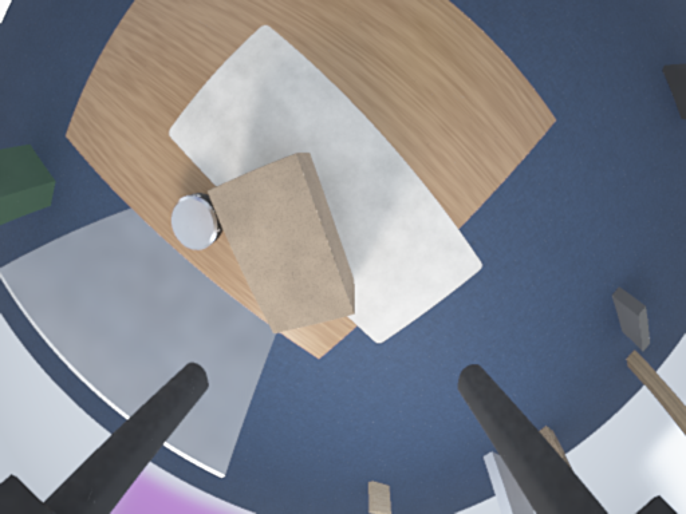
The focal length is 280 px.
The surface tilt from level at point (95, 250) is 90°.
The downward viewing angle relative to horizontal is 69°.
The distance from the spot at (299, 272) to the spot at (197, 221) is 7 in.
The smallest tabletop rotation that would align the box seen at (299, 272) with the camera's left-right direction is 72°.
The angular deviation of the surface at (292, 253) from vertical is 90°.
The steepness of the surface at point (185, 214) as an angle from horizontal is 0°.
